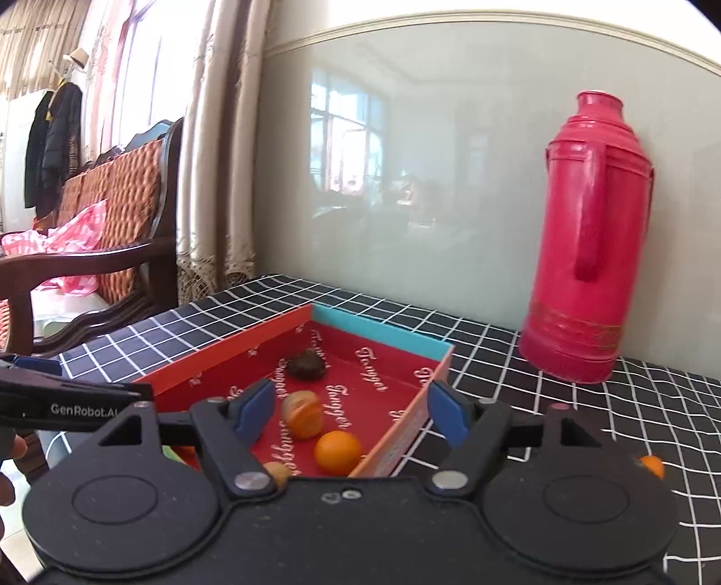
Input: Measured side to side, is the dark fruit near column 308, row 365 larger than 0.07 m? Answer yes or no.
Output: No
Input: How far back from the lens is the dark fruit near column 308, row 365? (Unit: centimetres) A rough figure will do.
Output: 32 cm
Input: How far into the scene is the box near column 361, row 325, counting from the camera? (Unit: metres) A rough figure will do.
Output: 0.35 m
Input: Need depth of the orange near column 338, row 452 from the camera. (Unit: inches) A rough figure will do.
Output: 8 in
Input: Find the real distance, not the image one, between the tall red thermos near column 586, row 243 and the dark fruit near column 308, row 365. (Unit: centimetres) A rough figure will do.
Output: 31 cm
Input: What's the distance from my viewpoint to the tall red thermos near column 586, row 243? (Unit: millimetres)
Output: 274 mm
